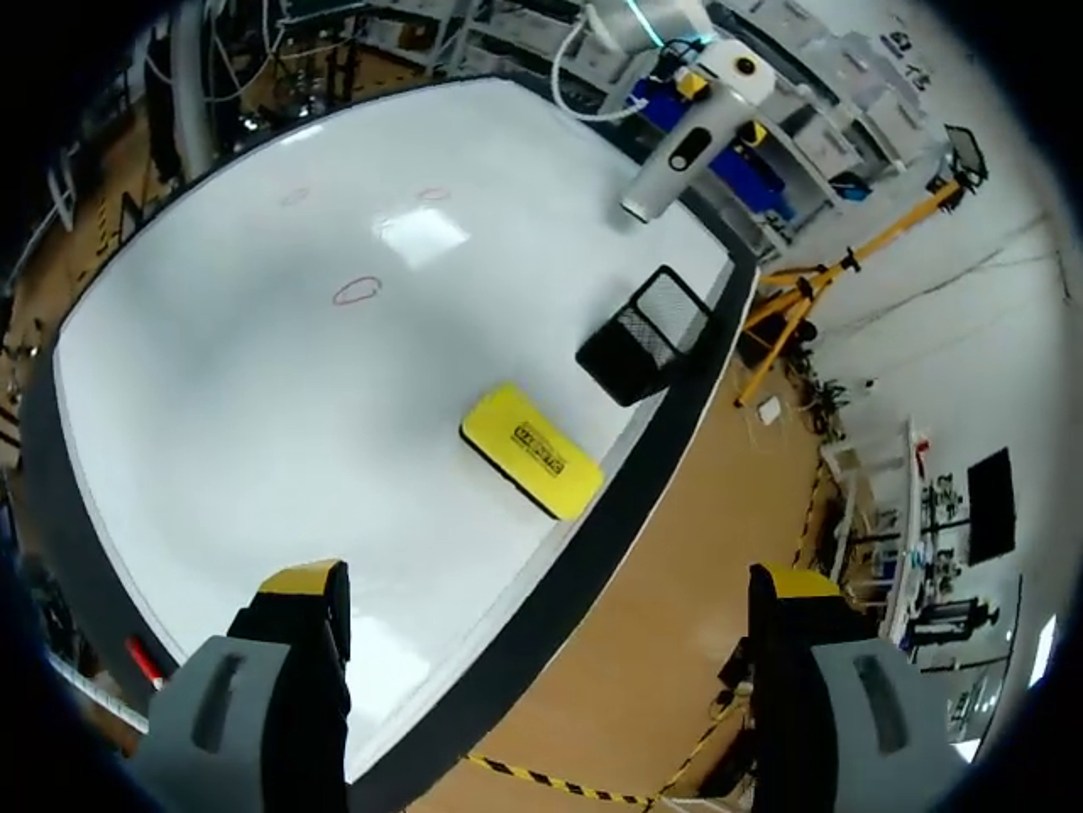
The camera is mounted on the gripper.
Operator: Getting the yellow eraser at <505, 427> to the whiteboard at <276, 359> means moving it which way on screen, right or left?
Robot: Left
Operator: Estimate the width of the yellow eraser: is it below 2 centimetres?
Robot: No
